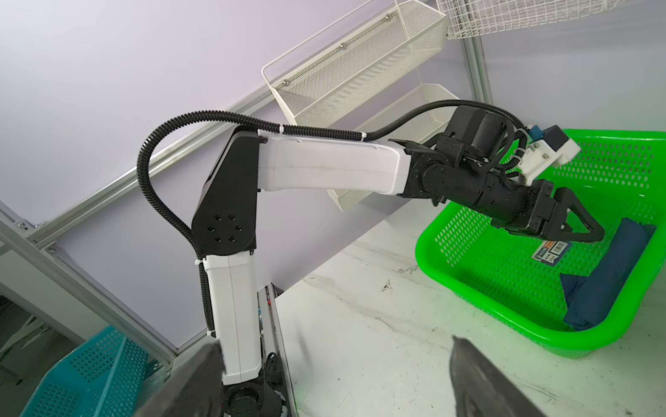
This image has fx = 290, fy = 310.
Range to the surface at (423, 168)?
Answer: The camera is 34.7cm from the surface at (423, 168).
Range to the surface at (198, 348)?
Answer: The camera is 71.5cm from the surface at (198, 348).
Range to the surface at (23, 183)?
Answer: The camera is 52.2cm from the surface at (23, 183).
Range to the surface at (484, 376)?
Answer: The camera is 7.7cm from the surface at (484, 376).
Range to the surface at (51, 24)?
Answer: The camera is 45.1cm from the surface at (51, 24).
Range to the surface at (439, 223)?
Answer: The camera is 50.9cm from the surface at (439, 223).
